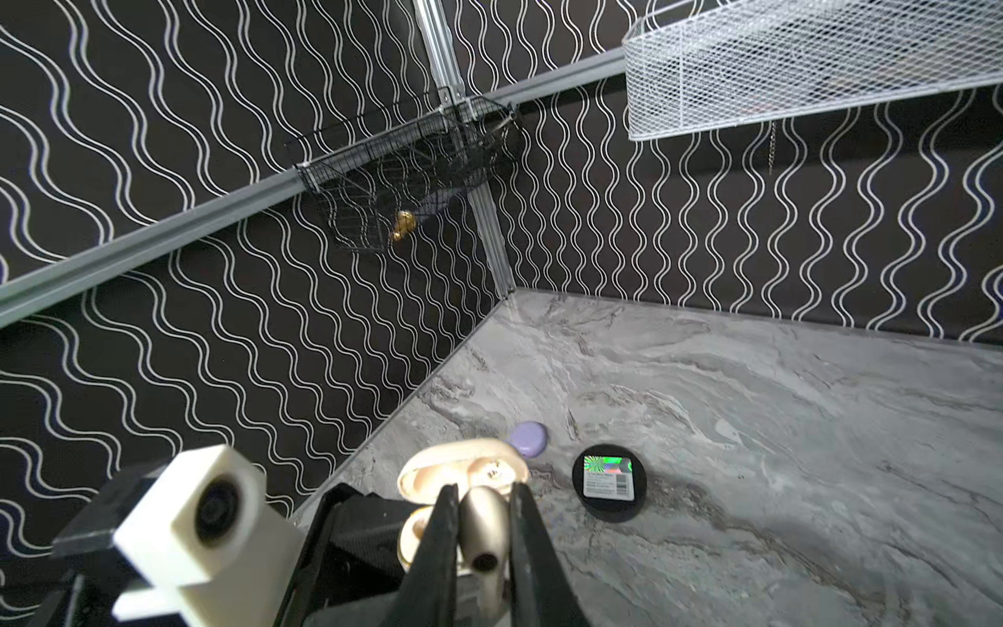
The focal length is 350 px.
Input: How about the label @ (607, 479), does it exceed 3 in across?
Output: no
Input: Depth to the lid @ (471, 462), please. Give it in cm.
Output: 13.8 cm
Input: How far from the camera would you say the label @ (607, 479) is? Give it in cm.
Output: 40.4 cm
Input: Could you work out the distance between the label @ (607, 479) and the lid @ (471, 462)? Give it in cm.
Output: 33.0 cm
